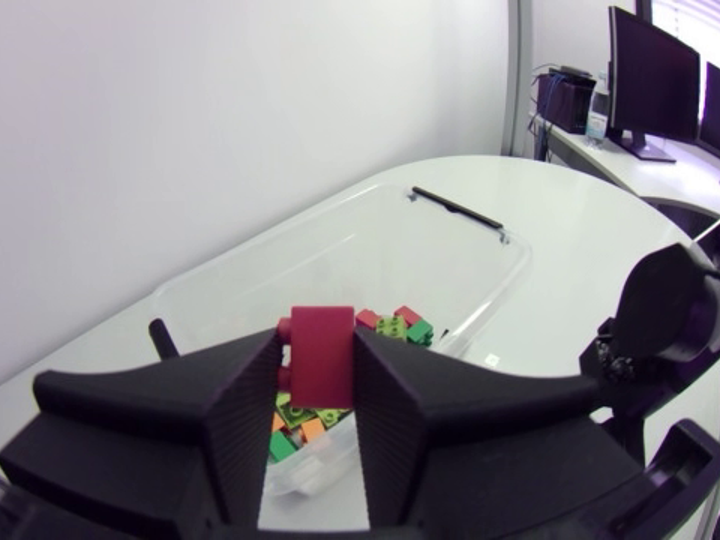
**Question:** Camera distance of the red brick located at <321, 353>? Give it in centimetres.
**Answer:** 10.2 centimetres.

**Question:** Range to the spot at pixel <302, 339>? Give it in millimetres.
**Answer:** 100 millimetres.

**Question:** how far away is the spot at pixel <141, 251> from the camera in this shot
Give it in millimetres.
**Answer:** 464 millimetres.

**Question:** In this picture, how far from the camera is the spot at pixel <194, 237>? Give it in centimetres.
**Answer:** 53.2 centimetres.

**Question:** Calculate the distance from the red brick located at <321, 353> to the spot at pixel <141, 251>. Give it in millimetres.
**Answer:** 497 millimetres.

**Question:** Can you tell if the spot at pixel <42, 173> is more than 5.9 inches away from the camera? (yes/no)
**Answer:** Yes.

